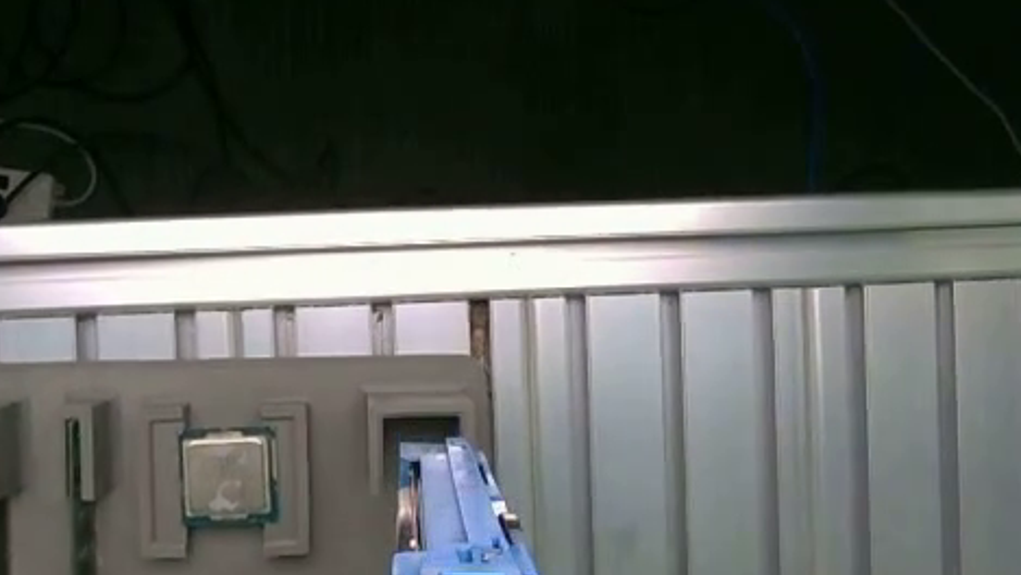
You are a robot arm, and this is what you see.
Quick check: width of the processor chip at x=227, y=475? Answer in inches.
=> 1.4 inches
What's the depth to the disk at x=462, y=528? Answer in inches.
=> 6.7 inches
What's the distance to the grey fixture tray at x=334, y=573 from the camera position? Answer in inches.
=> 13.4 inches
